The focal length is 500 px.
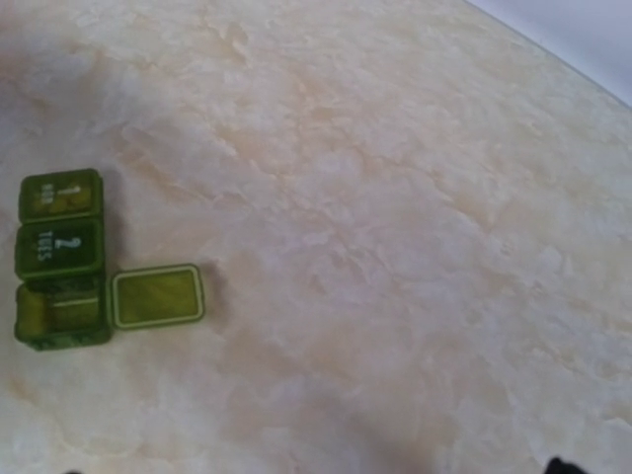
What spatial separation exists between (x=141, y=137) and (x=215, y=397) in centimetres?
15.9

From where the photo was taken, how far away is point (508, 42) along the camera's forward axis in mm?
400

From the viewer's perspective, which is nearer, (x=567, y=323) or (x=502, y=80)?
(x=567, y=323)

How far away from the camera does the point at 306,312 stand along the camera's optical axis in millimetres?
245

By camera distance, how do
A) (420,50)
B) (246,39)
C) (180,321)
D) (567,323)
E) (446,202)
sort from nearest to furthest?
(180,321)
(567,323)
(446,202)
(246,39)
(420,50)

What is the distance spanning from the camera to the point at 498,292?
0.878 feet

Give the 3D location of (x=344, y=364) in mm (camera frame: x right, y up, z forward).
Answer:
(16, -60, 234)

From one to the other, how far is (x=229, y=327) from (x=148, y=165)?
0.353 ft

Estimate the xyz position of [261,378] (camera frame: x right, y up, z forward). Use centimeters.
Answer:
(-2.3, -6.4, 22.4)

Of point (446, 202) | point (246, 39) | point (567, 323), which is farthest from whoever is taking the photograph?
point (246, 39)

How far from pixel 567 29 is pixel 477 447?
0.384 m

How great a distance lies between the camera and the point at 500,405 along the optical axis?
0.767ft

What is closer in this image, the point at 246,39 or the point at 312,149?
the point at 312,149

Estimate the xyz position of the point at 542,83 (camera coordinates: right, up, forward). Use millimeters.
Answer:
(188, 125, 378)

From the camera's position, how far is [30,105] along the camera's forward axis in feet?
0.945

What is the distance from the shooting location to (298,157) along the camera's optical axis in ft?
0.972

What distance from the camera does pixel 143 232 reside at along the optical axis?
0.834 feet

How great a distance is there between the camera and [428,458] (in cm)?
21.5

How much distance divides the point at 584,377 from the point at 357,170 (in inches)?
6.85

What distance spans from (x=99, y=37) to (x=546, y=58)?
362mm

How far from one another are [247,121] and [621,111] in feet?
1.035

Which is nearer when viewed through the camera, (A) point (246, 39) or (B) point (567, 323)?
(B) point (567, 323)

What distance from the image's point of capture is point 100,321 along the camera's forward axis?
207 millimetres
